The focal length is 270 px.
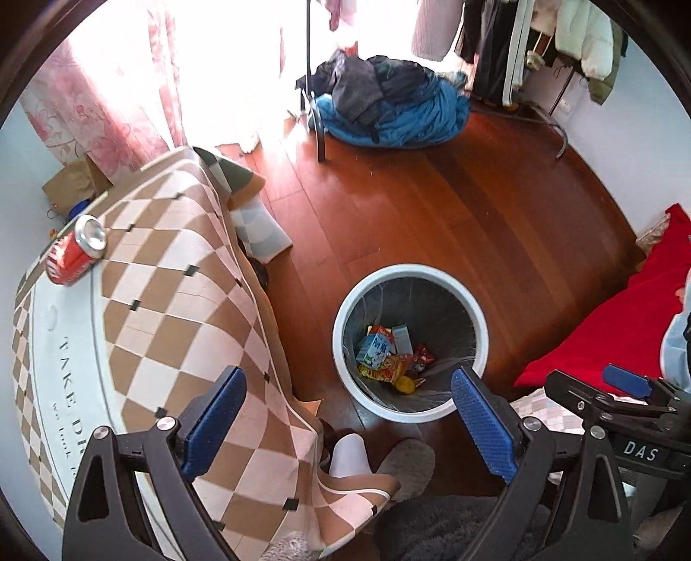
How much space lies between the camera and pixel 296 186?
2.740 feet

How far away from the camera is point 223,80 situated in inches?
23.82

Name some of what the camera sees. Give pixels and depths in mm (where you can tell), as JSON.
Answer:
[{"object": "white-rimmed trash bin", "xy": [477, 311], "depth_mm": 400}, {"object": "red soda can", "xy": [76, 250]}, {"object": "small blue carton", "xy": [375, 350], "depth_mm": 543}, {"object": "brown checkered cloth", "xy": [173, 311], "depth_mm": 222}]

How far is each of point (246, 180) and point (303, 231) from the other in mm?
306

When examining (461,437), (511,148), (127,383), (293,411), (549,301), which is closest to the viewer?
(127,383)

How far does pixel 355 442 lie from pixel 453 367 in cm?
25.4

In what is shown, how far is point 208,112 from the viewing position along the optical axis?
69.1 cm

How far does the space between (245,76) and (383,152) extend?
24.13 inches

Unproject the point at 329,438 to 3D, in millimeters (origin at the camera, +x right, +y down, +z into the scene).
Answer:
(-40, 337, 547)

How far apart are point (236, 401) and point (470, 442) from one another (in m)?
0.69

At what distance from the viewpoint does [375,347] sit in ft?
1.79

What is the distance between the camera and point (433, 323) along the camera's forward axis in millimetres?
525

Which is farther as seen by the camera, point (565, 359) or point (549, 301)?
point (549, 301)

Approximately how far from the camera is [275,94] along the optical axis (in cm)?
82.9

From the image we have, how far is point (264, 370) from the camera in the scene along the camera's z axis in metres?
0.28

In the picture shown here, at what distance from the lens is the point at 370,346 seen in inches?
21.34

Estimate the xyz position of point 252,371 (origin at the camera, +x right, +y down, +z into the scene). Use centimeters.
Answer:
(-9.2, 7.7, 23.9)

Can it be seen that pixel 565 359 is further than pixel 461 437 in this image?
No
